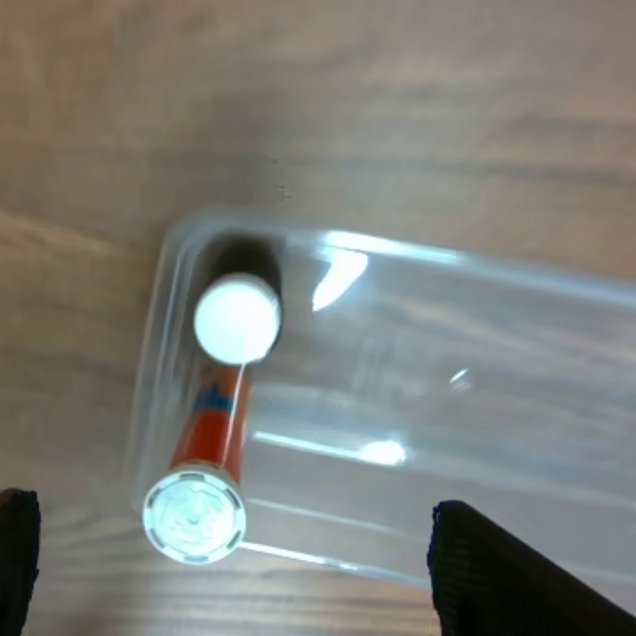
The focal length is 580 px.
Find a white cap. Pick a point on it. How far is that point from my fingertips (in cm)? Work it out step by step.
Where the fingertips would meet: pixel (227, 522), depth ≈ 9.5 cm
White cap: pixel (239, 302), depth ≈ 19.7 cm
Forward = object depth − fingertip depth = 19.7 − 9.5 = 10.2 cm
Right of the fingertips ≈ 0.3 cm
Down from the fingertips ≈ -3.9 cm
Straight-line distance = √(forward² + right² + down²) = √(10.2² + 0.3² + (-3.9)²) = 10.9 cm
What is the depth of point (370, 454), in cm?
32.8
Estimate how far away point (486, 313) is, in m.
0.31
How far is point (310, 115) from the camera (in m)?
0.30
